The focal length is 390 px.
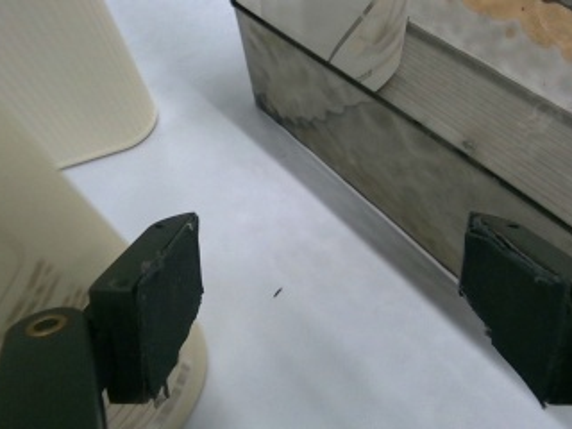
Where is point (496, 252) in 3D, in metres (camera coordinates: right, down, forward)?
(0.046, 0.008, 0.083)

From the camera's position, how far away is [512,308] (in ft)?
0.257

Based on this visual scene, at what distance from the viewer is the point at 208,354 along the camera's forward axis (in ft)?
0.623

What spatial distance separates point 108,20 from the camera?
211 millimetres

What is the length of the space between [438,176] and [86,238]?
133mm

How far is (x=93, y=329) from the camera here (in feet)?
0.220

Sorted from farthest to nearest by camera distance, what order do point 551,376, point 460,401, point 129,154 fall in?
point 129,154
point 460,401
point 551,376

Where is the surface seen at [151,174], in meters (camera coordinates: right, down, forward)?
(-0.086, -0.026, 0.252)

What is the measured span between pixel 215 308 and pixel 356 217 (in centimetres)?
9.2

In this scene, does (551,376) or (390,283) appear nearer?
(551,376)

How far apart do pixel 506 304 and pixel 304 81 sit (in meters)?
0.152

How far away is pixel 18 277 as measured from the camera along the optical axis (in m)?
0.068

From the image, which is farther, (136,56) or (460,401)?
(136,56)

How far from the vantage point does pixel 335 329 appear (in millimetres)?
190

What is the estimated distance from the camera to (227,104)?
27.8 centimetres

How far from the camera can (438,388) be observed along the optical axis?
6.80 inches

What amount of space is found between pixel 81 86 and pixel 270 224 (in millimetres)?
131

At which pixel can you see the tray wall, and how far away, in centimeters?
[419, 168], 16.6 centimeters
